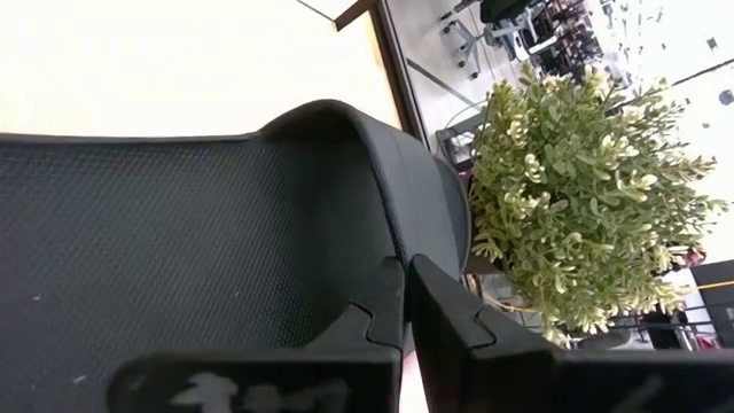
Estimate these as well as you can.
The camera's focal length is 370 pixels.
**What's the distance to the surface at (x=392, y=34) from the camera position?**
42.1 cm

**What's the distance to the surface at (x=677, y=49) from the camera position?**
317.0 cm

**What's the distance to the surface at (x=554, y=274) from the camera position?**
21.5 cm

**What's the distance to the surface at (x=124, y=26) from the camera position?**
13.8 cm

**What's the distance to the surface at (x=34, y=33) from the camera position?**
11.5 cm

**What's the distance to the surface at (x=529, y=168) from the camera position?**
21.5 cm

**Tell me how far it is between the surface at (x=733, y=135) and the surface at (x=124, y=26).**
374.9 cm

